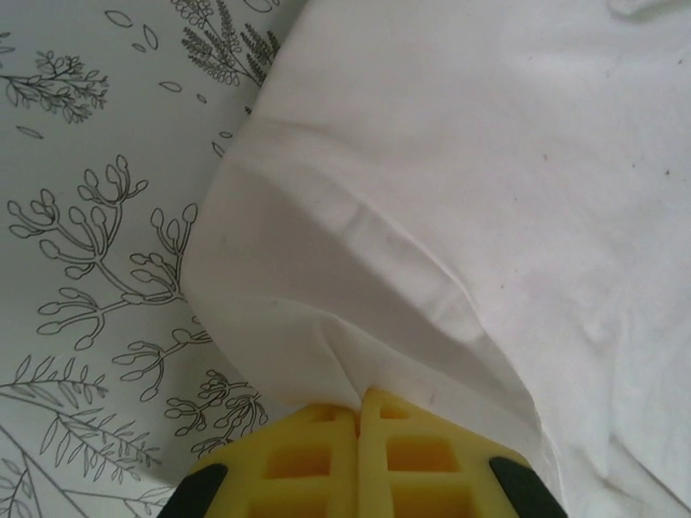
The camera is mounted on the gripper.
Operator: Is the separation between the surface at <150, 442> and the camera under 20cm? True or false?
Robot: True
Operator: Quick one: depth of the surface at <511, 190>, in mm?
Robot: Roughly 188mm from the viewpoint.
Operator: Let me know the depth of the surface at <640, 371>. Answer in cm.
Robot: Looks like 24.1cm.
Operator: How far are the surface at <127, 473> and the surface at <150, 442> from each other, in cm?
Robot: They're about 1.0cm apart.
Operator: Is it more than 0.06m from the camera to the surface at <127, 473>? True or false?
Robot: True
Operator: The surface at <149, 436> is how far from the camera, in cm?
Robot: Its depth is about 12.6cm.
